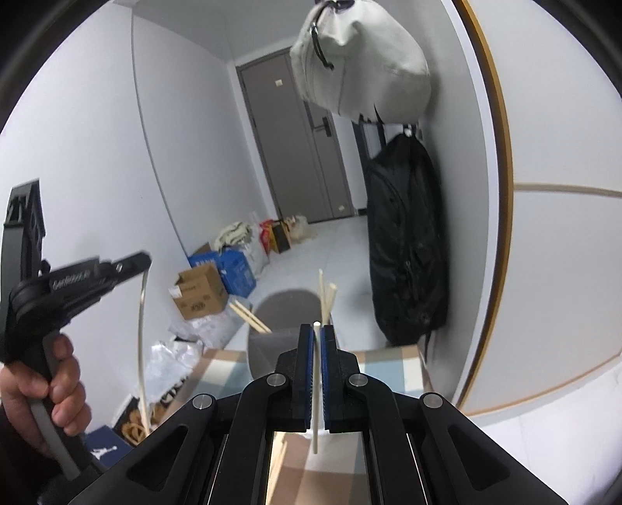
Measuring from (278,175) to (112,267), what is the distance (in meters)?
2.529

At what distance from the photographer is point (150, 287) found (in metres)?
1.035

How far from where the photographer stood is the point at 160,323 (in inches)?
41.70

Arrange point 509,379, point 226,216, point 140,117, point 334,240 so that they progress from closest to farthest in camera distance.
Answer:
1. point 509,379
2. point 140,117
3. point 226,216
4. point 334,240

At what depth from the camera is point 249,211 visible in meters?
2.211

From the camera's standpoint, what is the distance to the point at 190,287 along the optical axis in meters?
1.108

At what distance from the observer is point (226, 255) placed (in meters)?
1.439

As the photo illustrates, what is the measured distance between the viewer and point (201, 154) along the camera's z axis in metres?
1.532

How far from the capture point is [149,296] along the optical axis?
102.4cm

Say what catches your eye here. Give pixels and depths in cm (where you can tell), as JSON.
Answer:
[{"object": "checked mat", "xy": [388, 369], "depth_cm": 34.8}, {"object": "long stick", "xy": [140, 342]}, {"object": "thin white chopstick", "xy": [315, 404]}]

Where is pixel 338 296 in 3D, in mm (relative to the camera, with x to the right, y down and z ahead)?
(116, 140, 1304)

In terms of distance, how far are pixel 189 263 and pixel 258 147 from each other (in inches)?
62.35

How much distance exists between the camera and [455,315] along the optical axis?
419 millimetres

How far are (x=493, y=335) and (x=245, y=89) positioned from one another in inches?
112.88

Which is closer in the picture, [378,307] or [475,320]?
[475,320]

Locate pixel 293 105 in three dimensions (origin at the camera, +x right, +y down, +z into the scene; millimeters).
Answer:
(-247, -1690, 2010)

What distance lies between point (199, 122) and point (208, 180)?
1.714 ft

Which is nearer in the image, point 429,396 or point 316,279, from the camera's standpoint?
point 429,396
